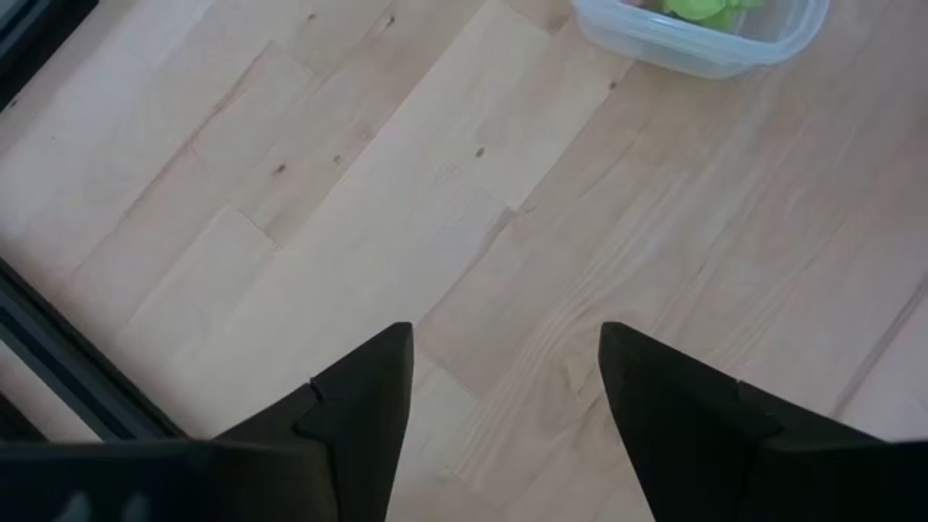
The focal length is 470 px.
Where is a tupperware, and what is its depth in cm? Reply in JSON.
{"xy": [696, 36], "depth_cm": 21.6}
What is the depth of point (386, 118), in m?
0.275
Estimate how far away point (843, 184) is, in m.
0.248
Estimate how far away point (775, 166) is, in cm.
25.2
